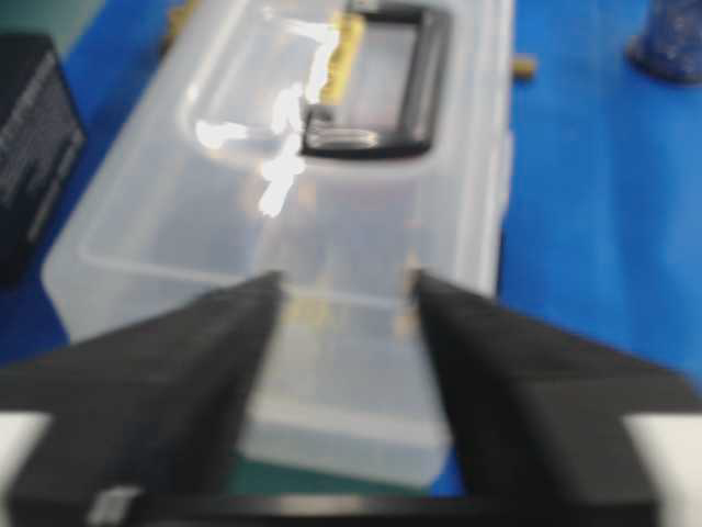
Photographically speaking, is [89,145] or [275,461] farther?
[89,145]

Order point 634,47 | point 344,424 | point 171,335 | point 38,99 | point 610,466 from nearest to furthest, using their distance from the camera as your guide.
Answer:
point 610,466 < point 171,335 < point 344,424 < point 38,99 < point 634,47

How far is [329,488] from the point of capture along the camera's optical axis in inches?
13.91

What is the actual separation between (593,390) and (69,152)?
0.445 metres

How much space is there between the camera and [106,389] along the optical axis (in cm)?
10.7

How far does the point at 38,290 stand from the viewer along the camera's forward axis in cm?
42.8

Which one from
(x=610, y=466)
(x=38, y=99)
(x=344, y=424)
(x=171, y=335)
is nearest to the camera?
(x=610, y=466)

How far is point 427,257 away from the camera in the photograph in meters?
0.430

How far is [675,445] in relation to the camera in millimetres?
89

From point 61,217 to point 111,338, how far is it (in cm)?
38.6

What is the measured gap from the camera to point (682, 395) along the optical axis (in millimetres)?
89

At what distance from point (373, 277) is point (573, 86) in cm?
27.0

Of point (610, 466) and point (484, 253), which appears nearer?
point (610, 466)

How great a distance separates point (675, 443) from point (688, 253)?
16.14 inches

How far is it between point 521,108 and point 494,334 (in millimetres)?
452

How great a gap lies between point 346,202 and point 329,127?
0.060 metres

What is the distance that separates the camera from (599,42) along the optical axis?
606 millimetres

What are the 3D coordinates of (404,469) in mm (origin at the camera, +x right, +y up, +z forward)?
(32, -103, 340)

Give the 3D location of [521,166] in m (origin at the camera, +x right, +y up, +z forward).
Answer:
(0.133, 0.067, 0.506)

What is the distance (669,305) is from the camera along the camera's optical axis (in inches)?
16.82

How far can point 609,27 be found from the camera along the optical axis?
2.031ft

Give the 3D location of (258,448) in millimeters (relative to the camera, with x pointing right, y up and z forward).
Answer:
(-40, -95, 352)

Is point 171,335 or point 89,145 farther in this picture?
point 89,145
